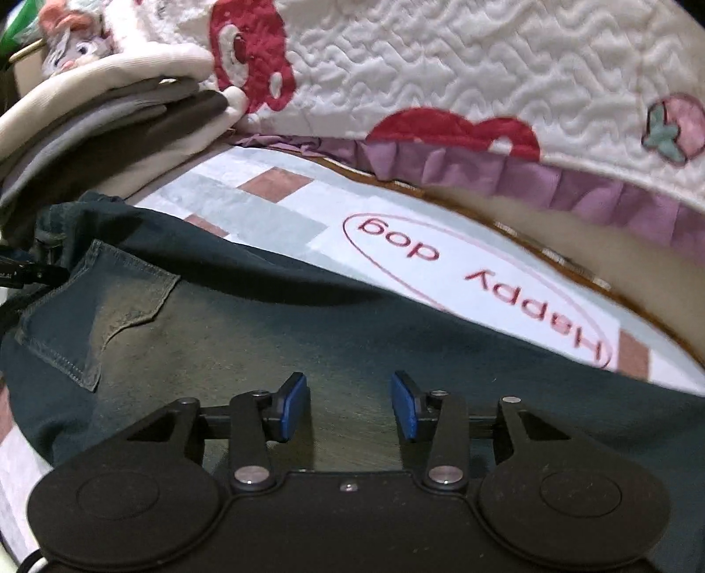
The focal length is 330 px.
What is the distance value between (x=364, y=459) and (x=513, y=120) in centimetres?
29.7

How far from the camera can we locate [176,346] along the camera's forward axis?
6.08 inches

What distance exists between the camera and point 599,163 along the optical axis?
0.21 metres

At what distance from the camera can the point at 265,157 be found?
1.331 ft

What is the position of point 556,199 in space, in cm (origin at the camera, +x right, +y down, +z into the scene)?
(19.2, -10.3, 26.2)

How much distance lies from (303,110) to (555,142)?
0.999 ft

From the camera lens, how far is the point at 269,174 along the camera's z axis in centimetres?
37.1

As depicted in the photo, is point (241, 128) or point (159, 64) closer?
point (159, 64)

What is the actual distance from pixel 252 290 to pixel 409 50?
0.28 m

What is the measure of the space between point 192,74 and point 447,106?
1.107 feet

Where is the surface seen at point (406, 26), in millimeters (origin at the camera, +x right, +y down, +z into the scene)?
(48, -277, 235)

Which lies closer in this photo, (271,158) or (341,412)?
(341,412)

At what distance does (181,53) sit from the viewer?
0.28 m

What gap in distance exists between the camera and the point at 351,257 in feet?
0.91

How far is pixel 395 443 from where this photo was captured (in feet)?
0.43

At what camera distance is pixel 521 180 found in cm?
27.4

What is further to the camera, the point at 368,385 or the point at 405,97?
the point at 405,97
